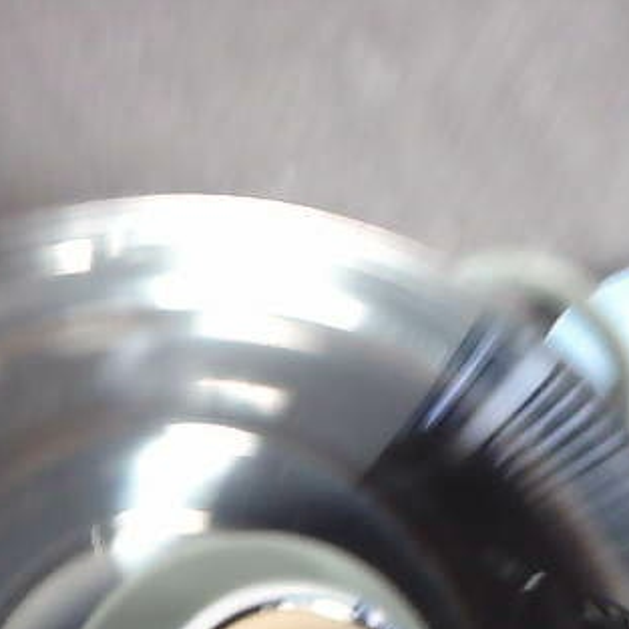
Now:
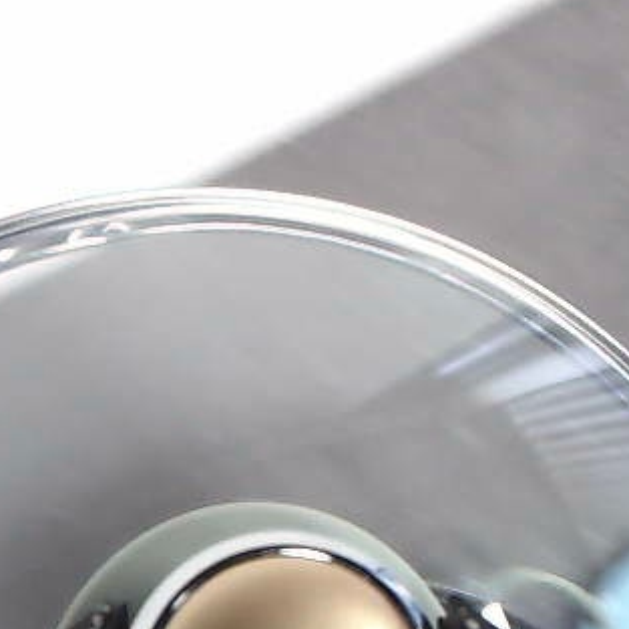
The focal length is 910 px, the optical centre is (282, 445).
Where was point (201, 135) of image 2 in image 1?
out of view
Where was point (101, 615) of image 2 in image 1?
on the gripper
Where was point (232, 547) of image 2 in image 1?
moved
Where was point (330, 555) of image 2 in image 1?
moved
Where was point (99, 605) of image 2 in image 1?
on the gripper
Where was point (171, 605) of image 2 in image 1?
moved
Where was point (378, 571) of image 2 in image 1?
moved
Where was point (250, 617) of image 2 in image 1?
moved
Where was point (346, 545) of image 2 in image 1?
moved
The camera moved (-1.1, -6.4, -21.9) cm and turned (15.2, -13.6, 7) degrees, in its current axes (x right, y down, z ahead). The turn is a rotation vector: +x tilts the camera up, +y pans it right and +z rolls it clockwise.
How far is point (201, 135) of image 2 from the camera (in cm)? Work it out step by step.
Same point in image 1: out of view, so can't triangulate
Estimated depth ~ 76.5 cm
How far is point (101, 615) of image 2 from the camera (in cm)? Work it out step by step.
Same point in image 1: it moves with the camera, so can't triangulate
Estimated depth ~ 12.3 cm
